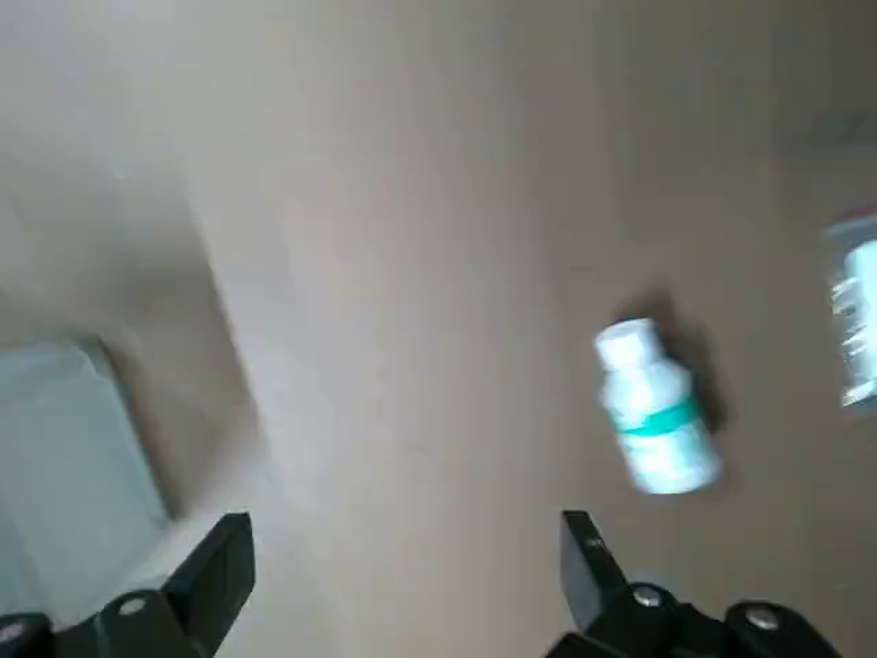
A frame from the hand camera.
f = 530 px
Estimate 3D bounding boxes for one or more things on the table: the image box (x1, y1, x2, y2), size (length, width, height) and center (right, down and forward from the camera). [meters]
- white plastic bottle: [595, 319, 721, 494]; [0.104, 0.050, 0.042]; [0.127, 0.043, 0.319] m

